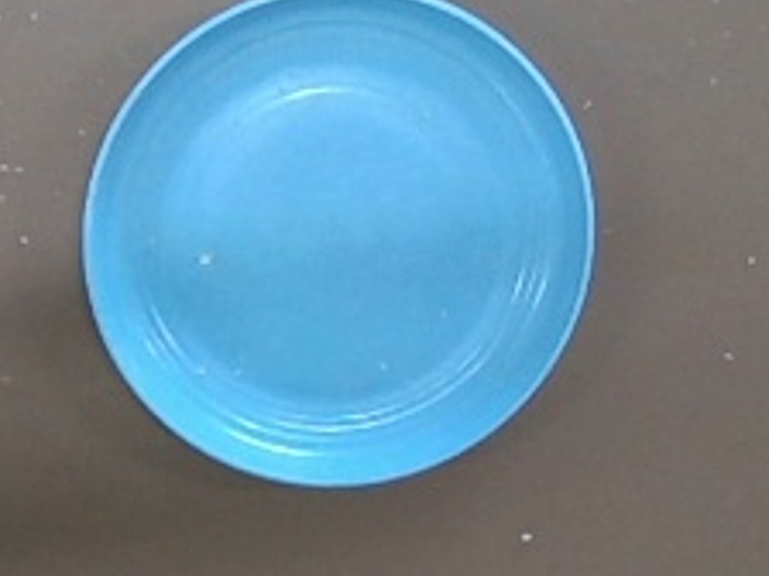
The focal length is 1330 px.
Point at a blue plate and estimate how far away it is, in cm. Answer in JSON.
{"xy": [338, 224], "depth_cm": 53.1}
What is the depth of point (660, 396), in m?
0.560
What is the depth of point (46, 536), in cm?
56.8
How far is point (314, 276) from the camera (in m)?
0.536
